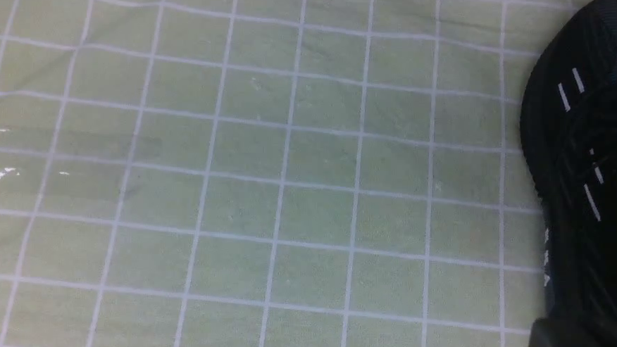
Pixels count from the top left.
Input: Depth to pixel (213, 343), please.
Output: 37.1 centimeters
Input: how far between pixel (95, 243) and pixel (11, 242)
Output: 4.9 centimeters
Input: depth from camera for pixel (420, 135)
Output: 43.7 centimeters
Input: Need depth of pixel (94, 345) from the camera.
Output: 36.8 centimeters
